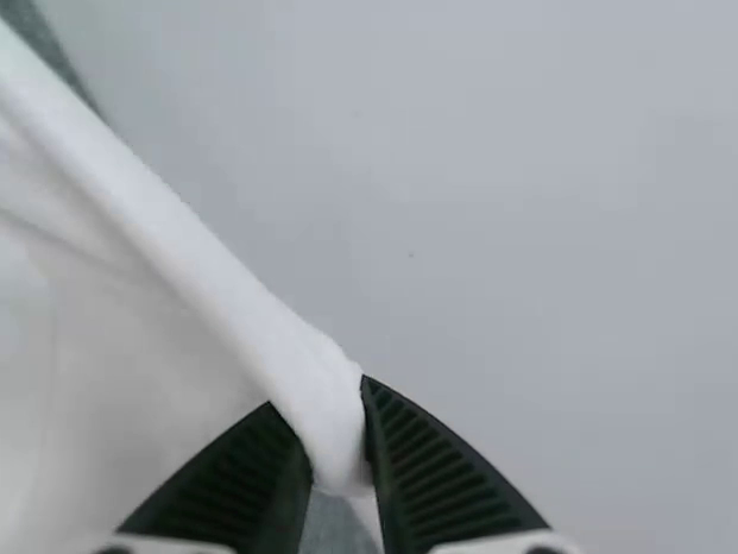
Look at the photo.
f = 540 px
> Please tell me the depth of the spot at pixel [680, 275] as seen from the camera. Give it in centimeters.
Looks like 22.3 centimeters.
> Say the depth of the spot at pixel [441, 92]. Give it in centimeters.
It's roughly 21.0 centimeters from the lens.
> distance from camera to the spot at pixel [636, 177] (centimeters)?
Somewhere near 21.0 centimeters.
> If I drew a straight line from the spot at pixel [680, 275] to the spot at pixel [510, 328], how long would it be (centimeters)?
Roughly 7.3 centimeters.
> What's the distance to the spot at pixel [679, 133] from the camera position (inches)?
Depth: 7.9 inches.
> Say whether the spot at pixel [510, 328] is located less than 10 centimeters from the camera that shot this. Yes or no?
No.
